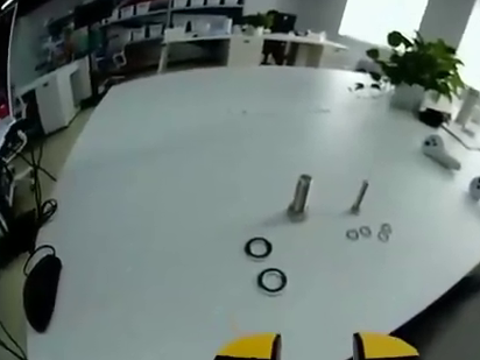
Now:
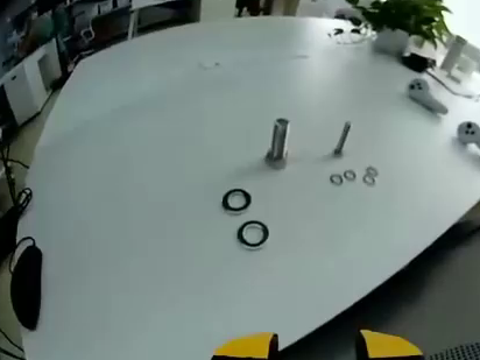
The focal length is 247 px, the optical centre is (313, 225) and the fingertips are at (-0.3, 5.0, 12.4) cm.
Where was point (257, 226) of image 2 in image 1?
[276, 274]
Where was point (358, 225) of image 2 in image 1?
[371, 279]
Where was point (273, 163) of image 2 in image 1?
[294, 216]
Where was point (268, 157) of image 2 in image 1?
[290, 210]
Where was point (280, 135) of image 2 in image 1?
[302, 190]
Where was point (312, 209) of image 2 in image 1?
[329, 261]
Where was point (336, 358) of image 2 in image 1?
out of view
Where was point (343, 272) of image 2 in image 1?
[354, 321]
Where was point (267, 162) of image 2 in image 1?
[289, 214]
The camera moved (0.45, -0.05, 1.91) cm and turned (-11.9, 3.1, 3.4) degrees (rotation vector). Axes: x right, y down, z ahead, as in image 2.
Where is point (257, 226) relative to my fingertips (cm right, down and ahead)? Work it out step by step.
Match in image 1: (276, 274)
Lens distortion: small
Corrected for the turn = (276, 274) rotated by (11.9, -3.1, -3.4) degrees = (264, 225)
Parallax in x = 264 - 257 = 7 px, too small to triangulate
Depth by eye ≈ 27.5 cm
Right of the camera ≈ -6.4 cm
Down from the camera ≈ 0.2 cm
From the fingertips = (right, down, depth) - fingertips = (-6.4, 0.2, 27.5) - (-0.3, 5.0, 12.4) = (-6.1, -4.8, 15.1) cm
Is that point where the fingertips would close? no
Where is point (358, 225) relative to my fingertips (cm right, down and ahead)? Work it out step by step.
Match in image 1: (371, 279)
Lens distortion: small
Corrected for the turn = (371, 279) rotated by (11.9, -3.1, -3.4) degrees = (357, 224)
Parallax in x = 357 - 358 = -1 px, too small to triangulate
Depth by eye ≈ 30.5 cm
Right of the camera = (x - centre x) × depth / focal length = (358 - 313) × 30.5 / 247 = 5.6 cm
Down from the camera = (y - centre y) × depth / focal length = (225 - 225) × 30.5 / 247 = 0.0 cm
From the fingertips = (right, down, depth) - fingertips = (5.6, 0.0, 30.5) - (-0.3, 5.0, 12.4) = (5.9, -5.0, 18.1) cm
Is that point where the fingertips would close? no
